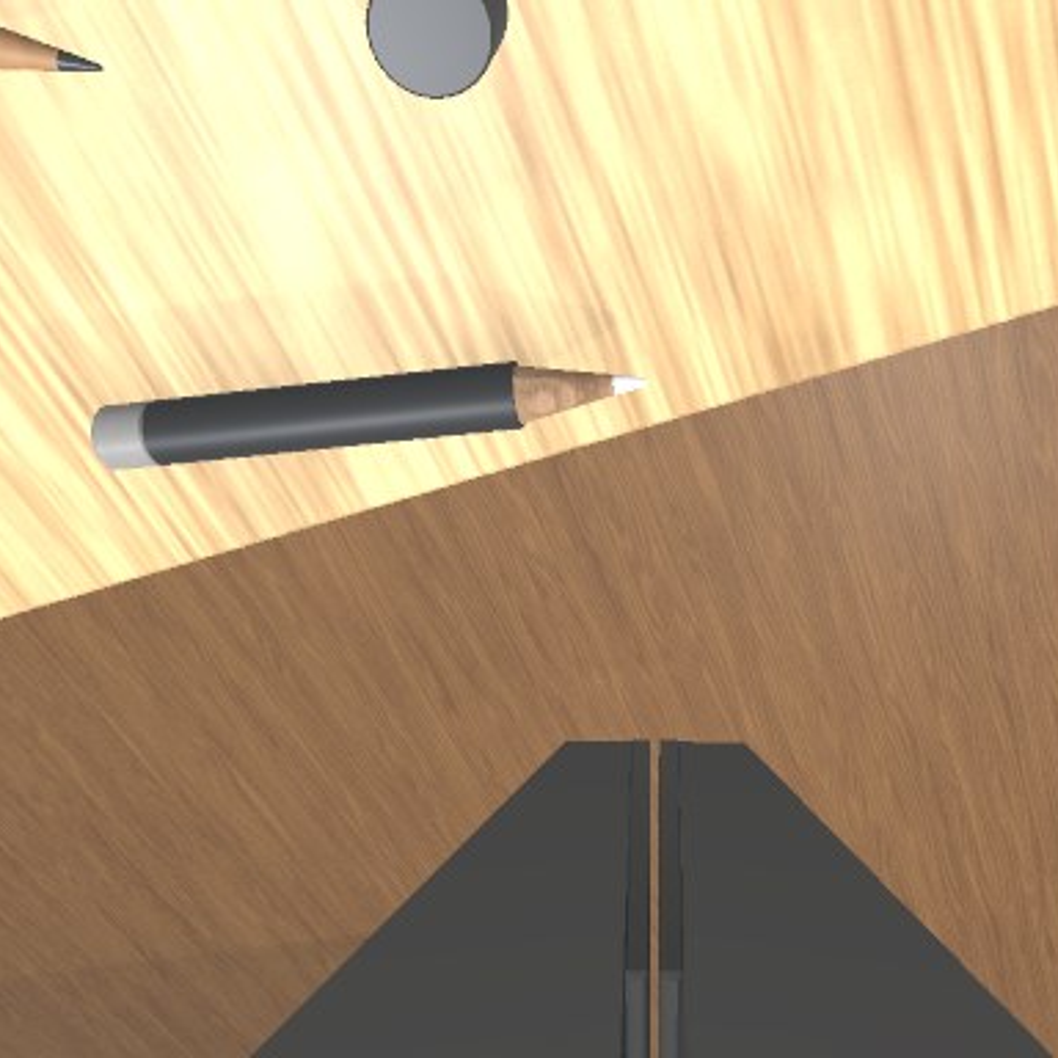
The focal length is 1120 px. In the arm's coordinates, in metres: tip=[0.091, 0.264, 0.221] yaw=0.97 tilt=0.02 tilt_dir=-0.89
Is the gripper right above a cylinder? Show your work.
Cylinder: pixel (436, 42)
Going straight down, the gripper lands at: (660, 197)
Offset right in the image ~ -0.046 m
Offset up in the image ~ 0.040 m
Image right, in the arm's axes = (cos(yaw), sin(yaw)) = (cos(0.97), sin(0.97)) = (0.565, 0.825)
Image up, in the arm's axes = (-sin(yaw), cos(yaw)) = (-0.825, 0.565)
Move = offset right * image right + offset up * image up = -0.046 * (0.565, 0.825) + 0.040 * (-0.825, 0.565) = (-0.059, -0.015) m
New position = tip + move = (0.091, 0.264) + (-0.059, -0.015) = (0.032, 0.249) m
Length of the move = sqrt((-0.059)**2 + (-0.015)**2) = 0.061 m
Lined up (within 0.02 m)? 0.061 >= 0.02, so no
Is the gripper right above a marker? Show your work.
Marker: pixel (343, 414)
Going straight down, the gripper lands at: (660, 197)
Offset right in the image ~ -0.081 m
Offset up in the image ~ -0.050 m
Image right, in the arm's axes = (cos(yaw), sin(yaw)) = (cos(0.97), sin(0.97)) = (0.565, 0.825)
Image up, in the arm's axes = (-sin(yaw), cos(yaw)) = (-0.825, 0.565)
Move = offset right * image right + offset up * image up = -0.081 * (0.565, 0.825) + (-0.050) * (-0.825, 0.565) = (-0.005, -0.095) m
New position = tip + move = (0.091, 0.264) + (-0.005, -0.095) = (0.086, 0.169) m
Length of the move = sqrt((-0.005)**2 + (-0.095)**2) = 0.095 m
Lined up (within 0.02 m)? 0.095 >= 0.02, so no
